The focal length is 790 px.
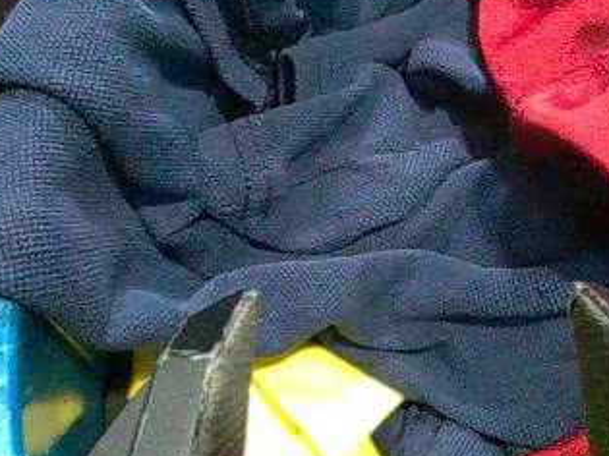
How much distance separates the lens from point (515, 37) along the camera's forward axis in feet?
0.736

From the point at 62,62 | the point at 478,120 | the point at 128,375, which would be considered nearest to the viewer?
the point at 62,62

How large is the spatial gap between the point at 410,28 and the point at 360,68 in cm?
2.6

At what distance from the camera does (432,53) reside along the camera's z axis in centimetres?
23.0

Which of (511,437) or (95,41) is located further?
(511,437)

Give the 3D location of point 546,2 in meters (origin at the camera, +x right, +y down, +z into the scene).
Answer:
(0.073, -0.068, 0.236)

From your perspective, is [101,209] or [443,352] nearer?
[101,209]

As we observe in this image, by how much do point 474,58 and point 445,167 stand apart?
0.035 meters

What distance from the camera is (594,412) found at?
0.325 ft

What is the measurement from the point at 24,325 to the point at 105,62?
58mm

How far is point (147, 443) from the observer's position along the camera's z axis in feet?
0.251

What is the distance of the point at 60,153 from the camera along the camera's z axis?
0.158m

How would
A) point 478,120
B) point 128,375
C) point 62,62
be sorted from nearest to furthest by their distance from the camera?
point 62,62, point 128,375, point 478,120

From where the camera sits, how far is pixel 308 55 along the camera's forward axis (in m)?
0.218

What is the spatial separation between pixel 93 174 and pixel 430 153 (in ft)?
0.320

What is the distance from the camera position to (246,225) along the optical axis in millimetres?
207

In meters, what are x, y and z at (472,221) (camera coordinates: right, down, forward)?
(0.047, -0.002, 0.218)

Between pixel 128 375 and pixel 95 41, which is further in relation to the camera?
pixel 128 375

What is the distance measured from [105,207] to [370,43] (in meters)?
0.098

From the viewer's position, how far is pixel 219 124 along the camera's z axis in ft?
0.682

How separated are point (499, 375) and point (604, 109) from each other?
72 mm

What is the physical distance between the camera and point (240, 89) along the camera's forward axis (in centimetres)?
21.1

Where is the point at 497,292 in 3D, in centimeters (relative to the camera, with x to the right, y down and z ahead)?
(5.0, 1.7, 20.3)
